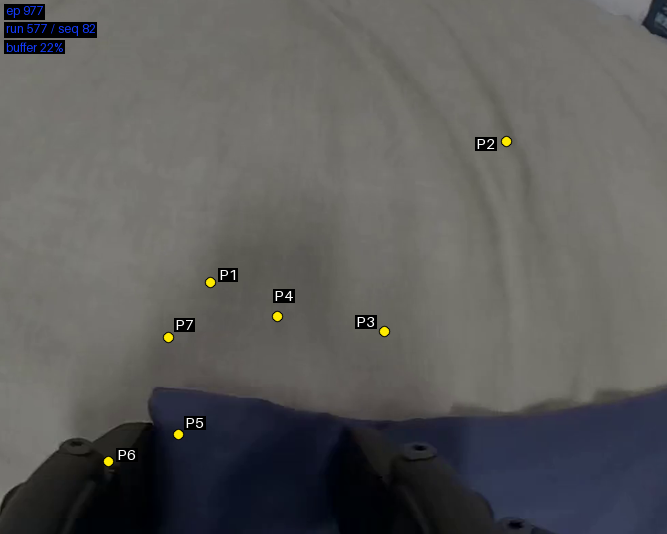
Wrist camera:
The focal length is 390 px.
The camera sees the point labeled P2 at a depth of 19.3 cm.
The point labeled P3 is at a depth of 12.8 cm.
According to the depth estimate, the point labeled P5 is 10.0 cm from the camera.
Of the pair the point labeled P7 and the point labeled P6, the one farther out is the point labeled P7.
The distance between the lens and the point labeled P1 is 12.6 cm.
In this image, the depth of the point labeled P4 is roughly 12.4 cm.
